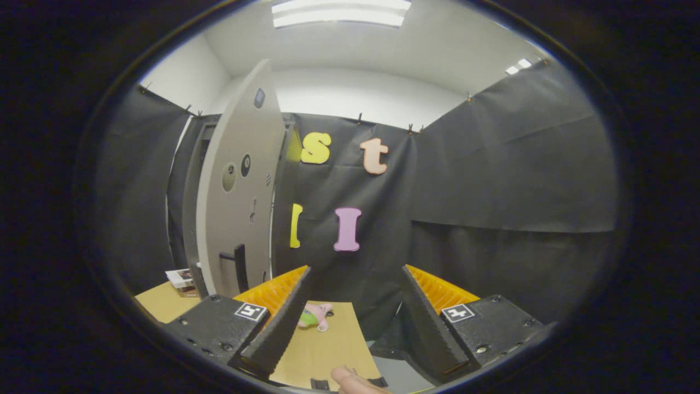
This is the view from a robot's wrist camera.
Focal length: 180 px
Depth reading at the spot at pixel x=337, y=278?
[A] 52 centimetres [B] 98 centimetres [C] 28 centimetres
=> [B] 98 centimetres
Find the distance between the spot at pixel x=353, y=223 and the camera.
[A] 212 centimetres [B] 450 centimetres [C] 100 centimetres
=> [C] 100 centimetres
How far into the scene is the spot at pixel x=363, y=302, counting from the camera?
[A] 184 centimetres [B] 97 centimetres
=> [B] 97 centimetres
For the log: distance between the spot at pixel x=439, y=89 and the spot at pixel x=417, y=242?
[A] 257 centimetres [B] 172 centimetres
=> [B] 172 centimetres
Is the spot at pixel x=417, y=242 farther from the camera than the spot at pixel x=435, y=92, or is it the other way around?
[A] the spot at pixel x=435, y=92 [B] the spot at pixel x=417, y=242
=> [A] the spot at pixel x=435, y=92
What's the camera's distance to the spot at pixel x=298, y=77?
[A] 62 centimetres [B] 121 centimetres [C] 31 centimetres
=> [B] 121 centimetres
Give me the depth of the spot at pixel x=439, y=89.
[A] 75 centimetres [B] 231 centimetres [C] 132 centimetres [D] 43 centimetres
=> [C] 132 centimetres
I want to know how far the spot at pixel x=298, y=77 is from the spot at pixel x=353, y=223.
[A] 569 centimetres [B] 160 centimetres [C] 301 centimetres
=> [B] 160 centimetres
